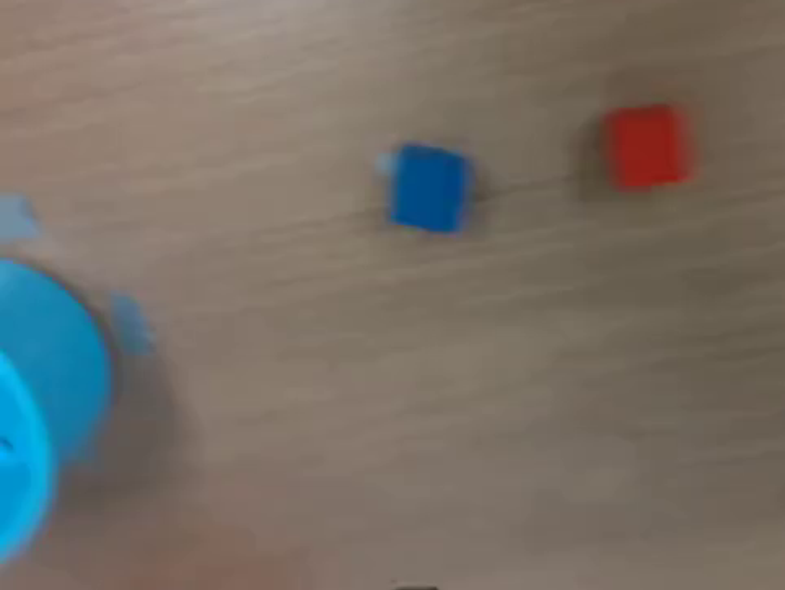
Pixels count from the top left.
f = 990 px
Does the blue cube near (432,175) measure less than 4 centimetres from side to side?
Yes.
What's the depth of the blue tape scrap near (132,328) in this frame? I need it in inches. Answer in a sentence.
In camera coordinates, the blue tape scrap near (132,328) has a depth of 15.5 inches.
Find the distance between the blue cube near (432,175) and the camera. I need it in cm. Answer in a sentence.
In this image, the depth of the blue cube near (432,175) is roughly 34.9 centimetres.
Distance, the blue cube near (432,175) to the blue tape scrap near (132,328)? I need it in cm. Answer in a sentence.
The 3D distance between the blue cube near (432,175) and the blue tape scrap near (132,328) comes to 14.1 centimetres.
